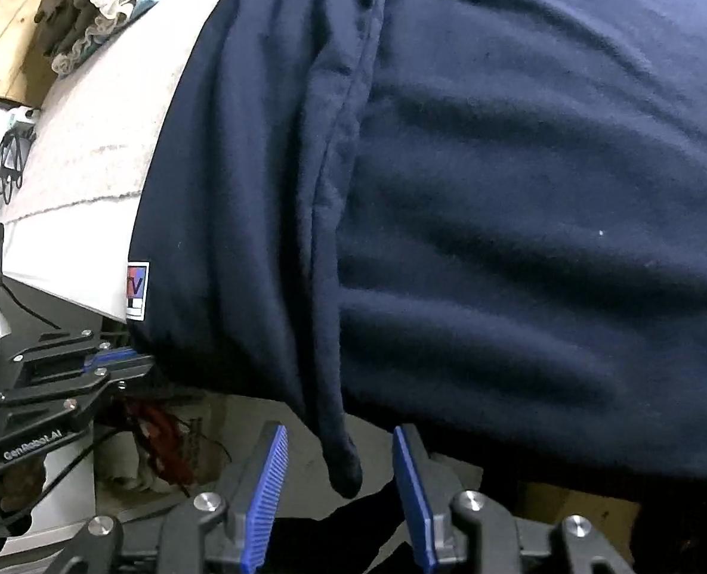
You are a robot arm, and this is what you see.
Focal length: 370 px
Measured from the camera, pixel x=247, y=223 is 135 millimetres away.
The camera's distance to pixel x=361, y=225 comes out to 126 millimetres.
Taking depth into account, pixel x=228, y=133 and pixel x=361, y=225 are 77 millimetres apart.
Measured from the camera, pixel x=29, y=415 is 99 millimetres away.
From the lens, pixel x=228, y=133 is about 147 millimetres away.
